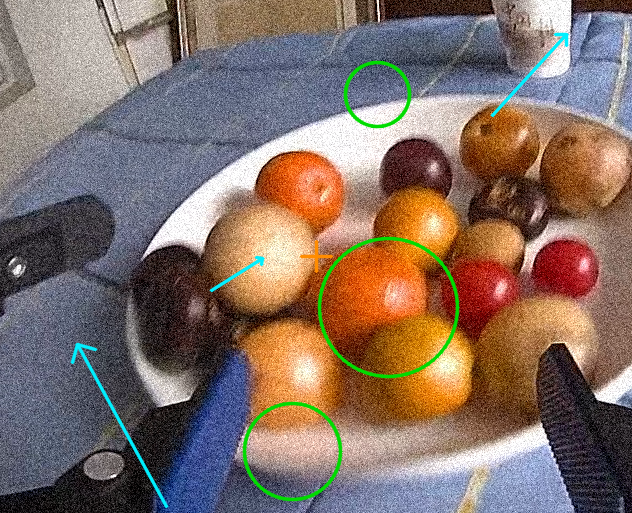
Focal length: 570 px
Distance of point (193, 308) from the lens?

0.202 m

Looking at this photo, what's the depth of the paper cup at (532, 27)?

0.383 m

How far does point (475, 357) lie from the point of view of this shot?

0.181 m

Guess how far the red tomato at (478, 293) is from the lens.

0.202 m

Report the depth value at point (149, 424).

0.095 m

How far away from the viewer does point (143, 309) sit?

0.229 m

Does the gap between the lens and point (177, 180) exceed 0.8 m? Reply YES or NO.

NO

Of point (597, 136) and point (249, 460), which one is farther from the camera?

point (597, 136)

